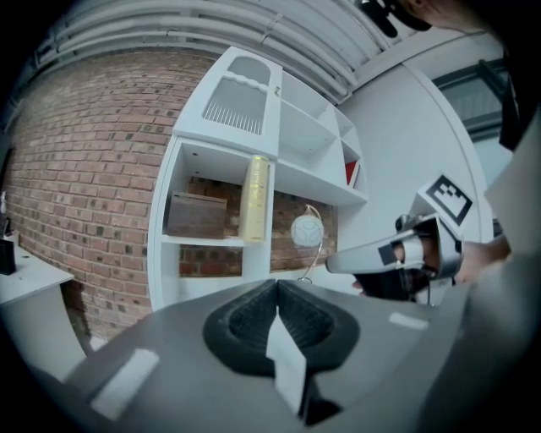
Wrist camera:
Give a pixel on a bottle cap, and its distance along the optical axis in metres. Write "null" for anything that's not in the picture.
null
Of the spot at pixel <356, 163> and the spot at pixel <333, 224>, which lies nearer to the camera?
The spot at pixel <356, 163>.
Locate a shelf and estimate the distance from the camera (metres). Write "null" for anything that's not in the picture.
<203, 242>, 0.265 m
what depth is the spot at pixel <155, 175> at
0.446 m.
